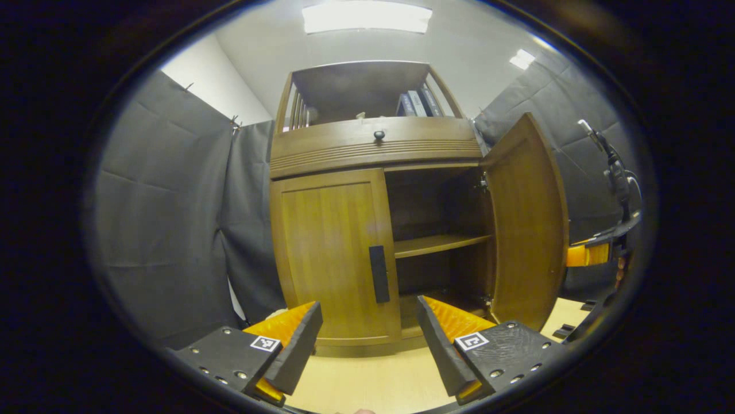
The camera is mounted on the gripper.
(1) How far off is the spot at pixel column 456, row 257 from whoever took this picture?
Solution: Roughly 26.7in from the viewpoint.
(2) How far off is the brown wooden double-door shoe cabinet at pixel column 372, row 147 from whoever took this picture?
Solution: Roughly 16.8in from the viewpoint.
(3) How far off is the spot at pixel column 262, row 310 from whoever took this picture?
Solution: Roughly 32.1in from the viewpoint.
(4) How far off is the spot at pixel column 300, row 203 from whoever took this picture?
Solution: Roughly 16.2in from the viewpoint.
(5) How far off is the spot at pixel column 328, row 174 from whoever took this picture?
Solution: Roughly 16.3in from the viewpoint.
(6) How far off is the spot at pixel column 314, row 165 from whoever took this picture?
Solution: Roughly 16.6in from the viewpoint.
